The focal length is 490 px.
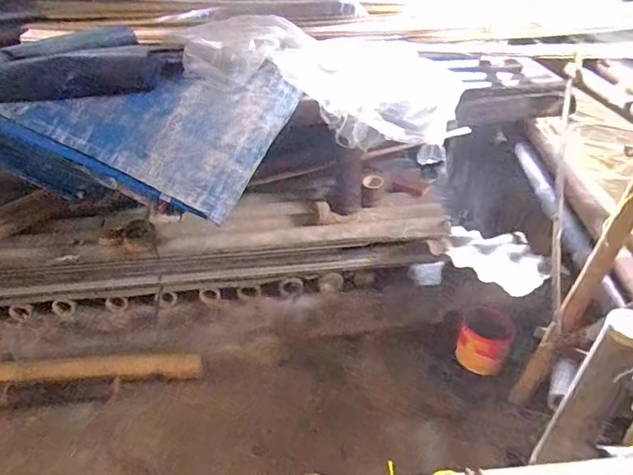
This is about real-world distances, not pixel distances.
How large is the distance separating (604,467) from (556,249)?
3.434 feet

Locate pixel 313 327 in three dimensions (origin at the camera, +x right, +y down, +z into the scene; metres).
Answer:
(-0.016, 0.296, 1.675)

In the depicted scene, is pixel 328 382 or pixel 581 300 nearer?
pixel 581 300

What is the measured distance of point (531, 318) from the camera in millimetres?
1575

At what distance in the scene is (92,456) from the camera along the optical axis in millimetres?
1447

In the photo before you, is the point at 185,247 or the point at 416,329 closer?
the point at 185,247

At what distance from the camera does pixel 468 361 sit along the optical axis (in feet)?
5.392

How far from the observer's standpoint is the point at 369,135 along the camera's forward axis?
130.8cm

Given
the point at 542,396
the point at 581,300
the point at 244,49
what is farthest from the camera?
the point at 542,396

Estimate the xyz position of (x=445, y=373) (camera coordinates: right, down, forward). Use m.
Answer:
(0.398, 0.427, 1.664)

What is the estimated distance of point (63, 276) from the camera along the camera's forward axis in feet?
4.739

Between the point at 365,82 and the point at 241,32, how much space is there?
43.1 cm

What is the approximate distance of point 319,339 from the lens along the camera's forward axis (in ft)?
5.546

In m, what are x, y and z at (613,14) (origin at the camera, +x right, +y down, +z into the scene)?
(0.991, -0.755, 1.756)

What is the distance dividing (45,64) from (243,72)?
493 millimetres

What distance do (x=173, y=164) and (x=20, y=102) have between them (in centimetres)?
42.6

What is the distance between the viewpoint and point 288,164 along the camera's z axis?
1.552m

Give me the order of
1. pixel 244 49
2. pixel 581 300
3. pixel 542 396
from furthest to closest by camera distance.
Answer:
pixel 542 396, pixel 581 300, pixel 244 49

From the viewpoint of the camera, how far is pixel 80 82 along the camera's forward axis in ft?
3.894

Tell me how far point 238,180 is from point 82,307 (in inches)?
27.81

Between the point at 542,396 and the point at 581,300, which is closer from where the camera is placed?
the point at 581,300

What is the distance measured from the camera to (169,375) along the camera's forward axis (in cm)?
159.2

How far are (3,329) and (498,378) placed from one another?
5.107 feet
